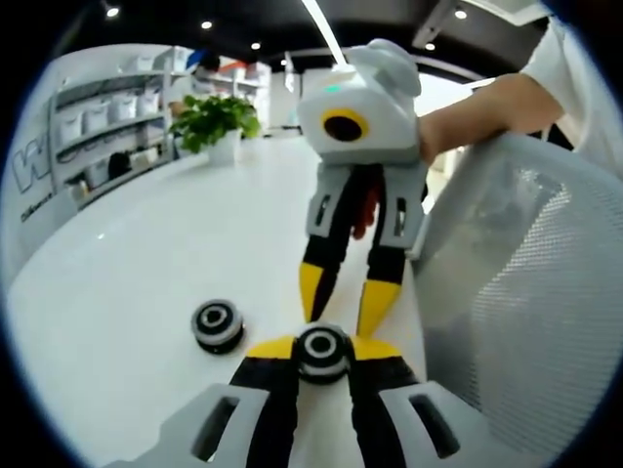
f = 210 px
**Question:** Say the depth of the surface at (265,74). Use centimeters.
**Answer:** About 356.2 centimeters

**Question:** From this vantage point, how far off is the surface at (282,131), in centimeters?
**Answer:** About 193.7 centimeters

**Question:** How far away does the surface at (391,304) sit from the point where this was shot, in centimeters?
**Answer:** About 11.9 centimeters

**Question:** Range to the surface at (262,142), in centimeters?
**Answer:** About 135.6 centimeters

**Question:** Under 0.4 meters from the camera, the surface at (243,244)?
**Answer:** Yep

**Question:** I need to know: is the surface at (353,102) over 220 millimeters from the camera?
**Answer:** Nope

